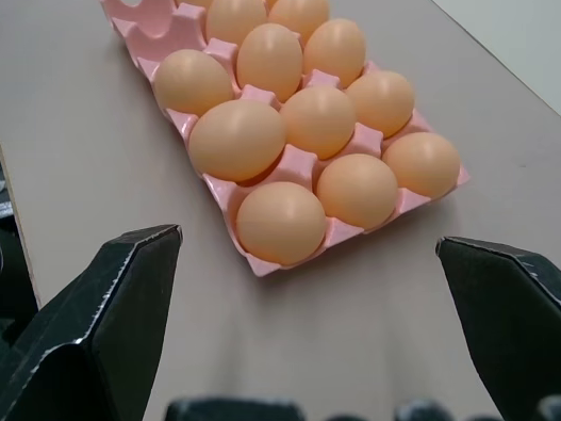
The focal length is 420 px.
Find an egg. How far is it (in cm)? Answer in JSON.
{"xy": [281, 223], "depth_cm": 18.2}
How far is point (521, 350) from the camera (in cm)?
7.2
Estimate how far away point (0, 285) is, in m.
0.44
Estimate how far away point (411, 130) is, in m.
0.24
